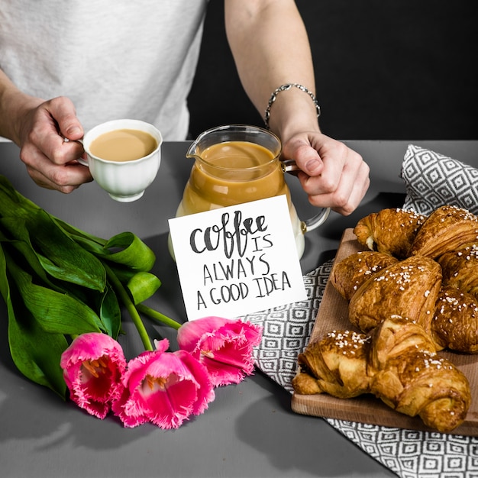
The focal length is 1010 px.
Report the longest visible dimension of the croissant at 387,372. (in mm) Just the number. 147
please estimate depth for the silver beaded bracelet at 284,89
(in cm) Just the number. 120.5
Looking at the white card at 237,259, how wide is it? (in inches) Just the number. 4.2
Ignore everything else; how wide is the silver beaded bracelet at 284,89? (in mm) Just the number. 56
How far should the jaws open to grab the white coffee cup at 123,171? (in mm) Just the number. 76
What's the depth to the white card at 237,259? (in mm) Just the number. 994
